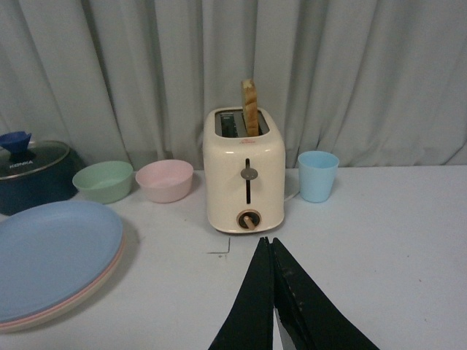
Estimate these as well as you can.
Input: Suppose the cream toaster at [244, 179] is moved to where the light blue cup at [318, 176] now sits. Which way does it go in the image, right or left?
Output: right
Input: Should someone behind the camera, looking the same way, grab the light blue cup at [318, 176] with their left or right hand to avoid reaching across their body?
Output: right
